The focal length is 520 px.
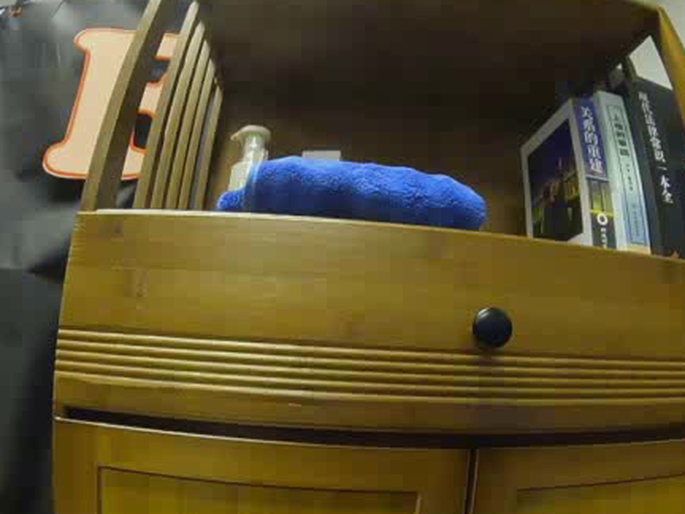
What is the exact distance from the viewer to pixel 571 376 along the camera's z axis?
29.2 cm

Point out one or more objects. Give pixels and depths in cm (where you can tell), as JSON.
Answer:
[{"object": "pump bottle", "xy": [251, 157]}, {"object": "folded blue towel", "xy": [359, 191], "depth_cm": 34.8}, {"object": "round black knob", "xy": [492, 329], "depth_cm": 28.6}, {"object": "wooden double-door shoe cabinet", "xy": [406, 386], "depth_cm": 28.4}]

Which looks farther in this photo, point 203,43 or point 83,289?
point 203,43

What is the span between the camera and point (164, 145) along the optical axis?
0.50 metres

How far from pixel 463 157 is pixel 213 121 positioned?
37.4 centimetres

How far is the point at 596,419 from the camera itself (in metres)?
0.28

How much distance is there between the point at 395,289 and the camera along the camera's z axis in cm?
30.1

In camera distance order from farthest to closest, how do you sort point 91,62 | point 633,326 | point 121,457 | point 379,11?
point 91,62, point 379,11, point 633,326, point 121,457

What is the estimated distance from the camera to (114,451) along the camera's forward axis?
26.5cm

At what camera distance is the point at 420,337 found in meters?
0.29

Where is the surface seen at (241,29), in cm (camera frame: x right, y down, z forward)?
(-12.9, -34.9, 60.7)

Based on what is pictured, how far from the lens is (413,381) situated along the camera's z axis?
0.28 meters

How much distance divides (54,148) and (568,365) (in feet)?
2.43

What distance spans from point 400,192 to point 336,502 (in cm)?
23.5

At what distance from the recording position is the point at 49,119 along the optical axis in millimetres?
679

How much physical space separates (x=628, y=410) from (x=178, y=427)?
0.962 ft

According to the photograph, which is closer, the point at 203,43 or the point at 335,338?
the point at 335,338

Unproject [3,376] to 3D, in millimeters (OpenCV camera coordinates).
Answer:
(-439, 160, 533)
